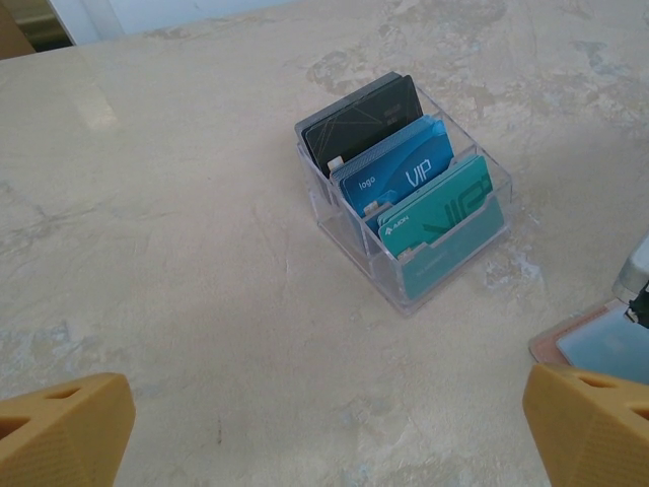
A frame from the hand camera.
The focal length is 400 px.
Q: do i go right to grab the standing cards at (401,167)? Yes or no?
A: Yes
Q: How far must the jaws travel forward to reach the level of the standing cards at (401,167)? Reply in plain English.
A: Measured along the approach axis, the fingertips are short of the standing cards at (401,167) by 18 centimetres.
